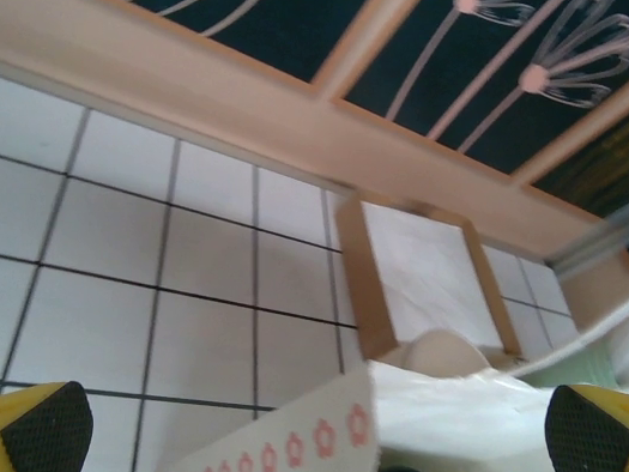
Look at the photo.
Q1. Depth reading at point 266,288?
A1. ~50.4 centimeters

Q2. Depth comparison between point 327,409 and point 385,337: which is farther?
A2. point 385,337

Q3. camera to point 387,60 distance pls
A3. ~53.4 centimeters

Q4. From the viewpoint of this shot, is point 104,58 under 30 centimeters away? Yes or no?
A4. no

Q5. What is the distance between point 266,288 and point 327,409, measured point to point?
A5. ~32.7 centimeters

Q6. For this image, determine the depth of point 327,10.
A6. ~48.1 centimeters

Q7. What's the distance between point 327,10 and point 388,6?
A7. ~6.3 centimeters

